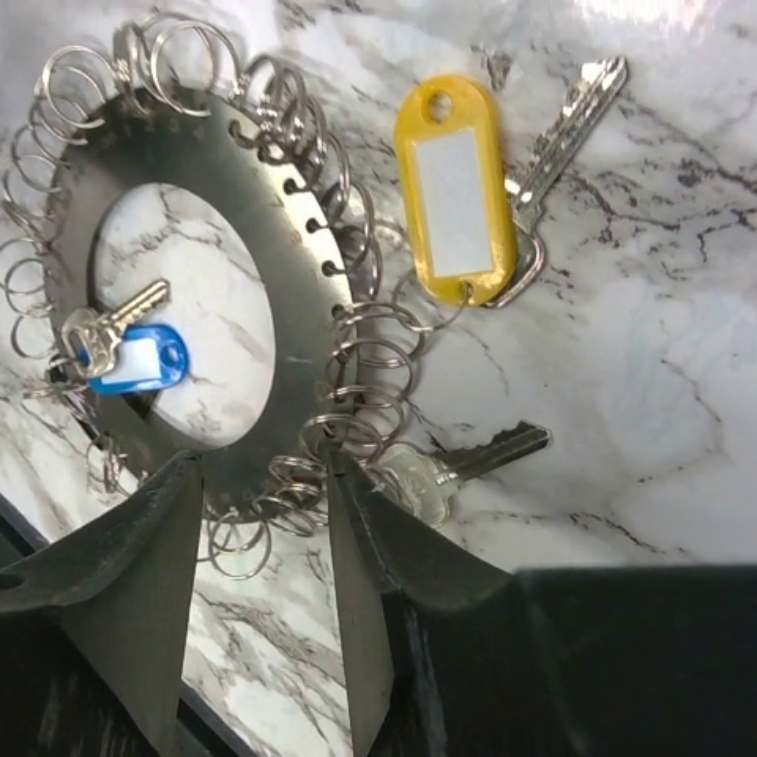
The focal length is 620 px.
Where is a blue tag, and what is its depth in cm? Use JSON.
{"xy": [152, 354], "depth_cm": 21.4}
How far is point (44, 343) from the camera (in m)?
0.26
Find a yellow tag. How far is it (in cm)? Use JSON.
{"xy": [461, 229], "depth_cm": 13.5}
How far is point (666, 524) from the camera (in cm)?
13.4
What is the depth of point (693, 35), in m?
0.10
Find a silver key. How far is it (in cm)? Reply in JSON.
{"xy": [421, 480], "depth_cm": 16.9}
